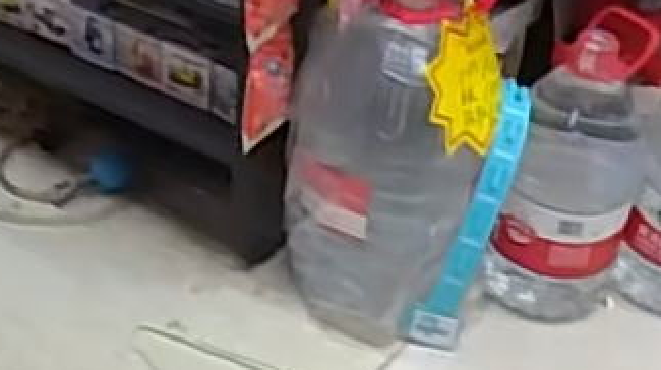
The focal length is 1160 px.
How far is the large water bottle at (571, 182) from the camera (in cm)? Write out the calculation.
Endpoints: (622, 7), (536, 320)
True size: about 39.3 cm
Apparent size = sqrt((622 - 536)^2 + (320 - 7)^2) = 325 px
Depth = focal length * true size / apparent size = 1160 * 39.3 / 325 = 140.3 cm
